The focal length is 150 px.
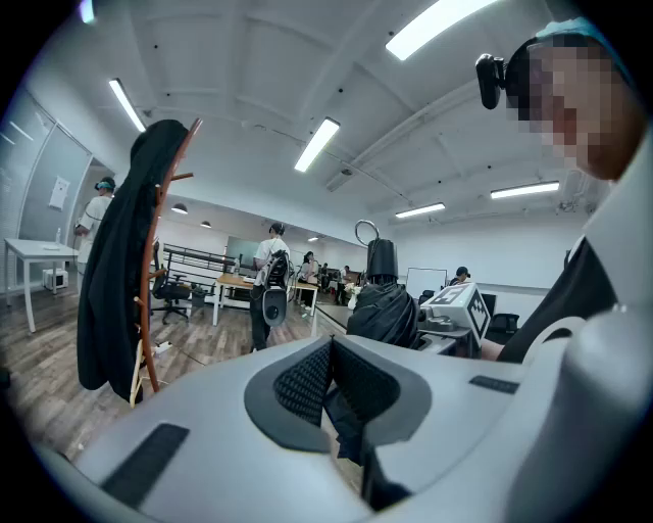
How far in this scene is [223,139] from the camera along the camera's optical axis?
7.906 ft

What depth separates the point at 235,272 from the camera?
106.73 inches

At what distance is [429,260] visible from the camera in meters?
4.059

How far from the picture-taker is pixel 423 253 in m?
4.220

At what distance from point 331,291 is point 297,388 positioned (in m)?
5.327

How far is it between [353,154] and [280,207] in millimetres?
2033

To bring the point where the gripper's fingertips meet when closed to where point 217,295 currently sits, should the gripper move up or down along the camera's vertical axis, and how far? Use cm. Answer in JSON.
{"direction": "down", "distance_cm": 49.6}

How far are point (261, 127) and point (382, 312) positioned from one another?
2706mm

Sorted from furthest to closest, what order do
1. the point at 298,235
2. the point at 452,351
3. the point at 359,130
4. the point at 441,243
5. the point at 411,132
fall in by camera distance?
the point at 298,235, the point at 441,243, the point at 359,130, the point at 411,132, the point at 452,351

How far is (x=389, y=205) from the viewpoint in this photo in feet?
13.909

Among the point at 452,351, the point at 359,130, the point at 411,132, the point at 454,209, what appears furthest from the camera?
the point at 454,209

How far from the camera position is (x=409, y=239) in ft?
15.364

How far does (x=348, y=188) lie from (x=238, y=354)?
4.242 metres

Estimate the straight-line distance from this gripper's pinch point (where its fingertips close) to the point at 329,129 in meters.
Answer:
2.190

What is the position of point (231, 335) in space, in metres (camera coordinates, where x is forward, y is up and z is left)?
(1.953, -1.129, 1.464)

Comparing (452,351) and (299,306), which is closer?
(452,351)

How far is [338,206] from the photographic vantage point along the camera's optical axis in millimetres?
4151

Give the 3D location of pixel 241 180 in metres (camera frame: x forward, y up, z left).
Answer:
(3.010, 1.825, 1.993)

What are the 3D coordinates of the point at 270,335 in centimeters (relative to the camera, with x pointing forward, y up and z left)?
(231.5, -124.5, 95.8)

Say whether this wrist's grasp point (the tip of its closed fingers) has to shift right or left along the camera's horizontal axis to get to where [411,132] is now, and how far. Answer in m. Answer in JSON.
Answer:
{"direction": "right", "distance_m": 1.298}

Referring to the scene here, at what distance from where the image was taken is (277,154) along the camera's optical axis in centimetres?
291.3

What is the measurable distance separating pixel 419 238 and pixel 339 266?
283.5 cm

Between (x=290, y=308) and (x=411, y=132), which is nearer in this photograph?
(x=411, y=132)

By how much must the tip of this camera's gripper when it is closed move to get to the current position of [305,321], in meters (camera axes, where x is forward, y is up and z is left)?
(3.211, -1.322, 0.533)

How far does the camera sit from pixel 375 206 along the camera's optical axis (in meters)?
4.509

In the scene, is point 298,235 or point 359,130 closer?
point 359,130

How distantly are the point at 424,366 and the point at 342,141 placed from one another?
3.345 m
